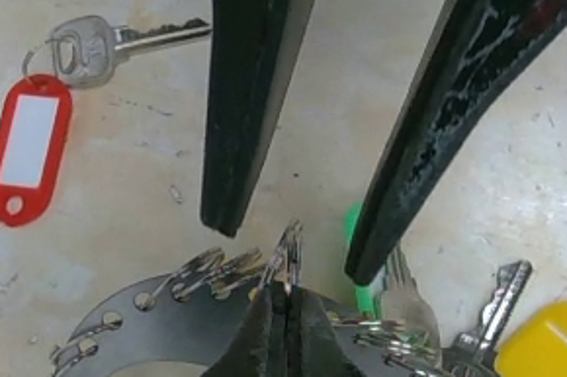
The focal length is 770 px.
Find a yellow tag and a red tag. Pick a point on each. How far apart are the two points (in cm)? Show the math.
Yellow tag: at (560, 350), depth: about 21.2 cm
Red tag: at (30, 141), depth: about 23.8 cm
Gap in the image plane: about 16.7 cm
Depth gap = 23.8 - 21.2 = 2.6 cm
Distance = sqrt(gap in the image plane^2 + depth gap^2) = sqrt(16.7^2 + 2.6^2) = 16.9 cm
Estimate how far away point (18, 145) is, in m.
0.238
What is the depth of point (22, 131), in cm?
23.9
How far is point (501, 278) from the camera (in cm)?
21.9
